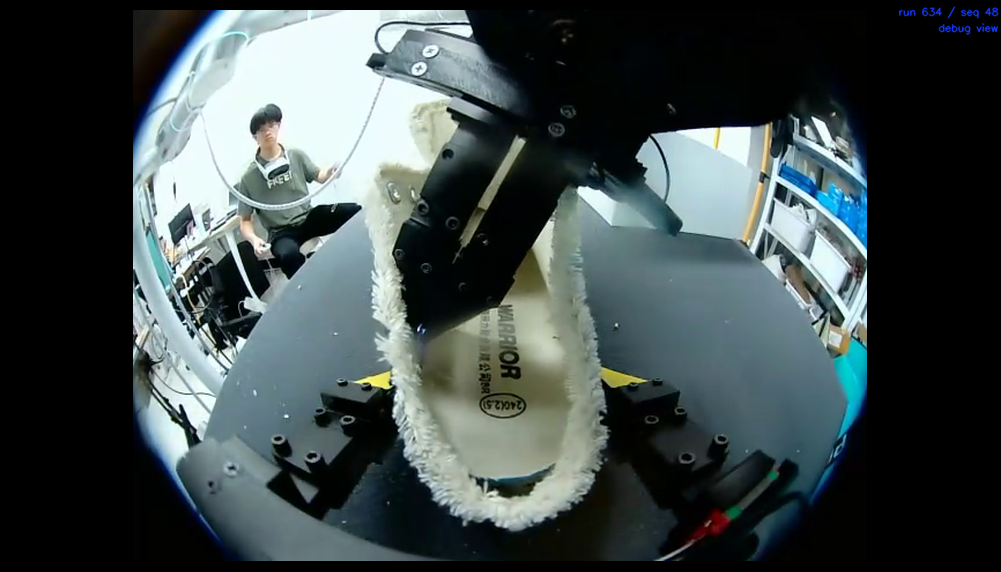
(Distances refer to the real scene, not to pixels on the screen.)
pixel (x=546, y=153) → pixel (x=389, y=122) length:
159.9 cm
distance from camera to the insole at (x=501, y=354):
12.0 cm
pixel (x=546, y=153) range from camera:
6.5 cm
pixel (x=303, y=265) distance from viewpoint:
21.8 cm
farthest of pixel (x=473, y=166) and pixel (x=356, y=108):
Pixel (x=356, y=108)
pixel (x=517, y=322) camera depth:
13.4 cm
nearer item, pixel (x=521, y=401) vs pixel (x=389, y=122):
Pixel (x=521, y=401)
